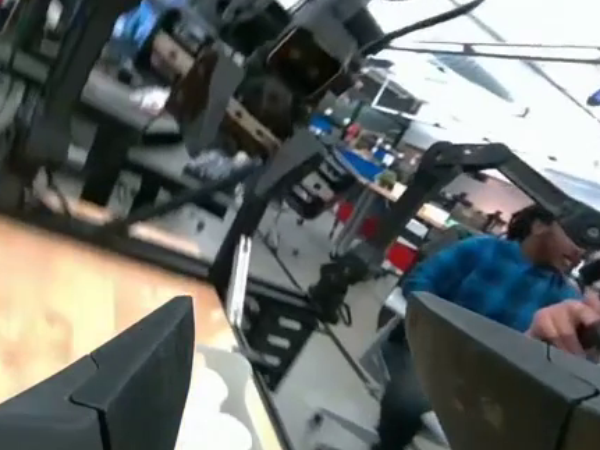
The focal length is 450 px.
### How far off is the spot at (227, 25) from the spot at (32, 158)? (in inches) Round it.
16 inches.

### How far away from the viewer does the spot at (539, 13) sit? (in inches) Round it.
191 inches.

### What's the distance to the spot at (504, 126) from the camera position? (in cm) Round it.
550 centimetres.

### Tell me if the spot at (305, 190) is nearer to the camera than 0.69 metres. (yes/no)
Yes.

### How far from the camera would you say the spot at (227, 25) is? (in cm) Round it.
39 centimetres.

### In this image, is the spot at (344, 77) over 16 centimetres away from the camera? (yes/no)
Yes.

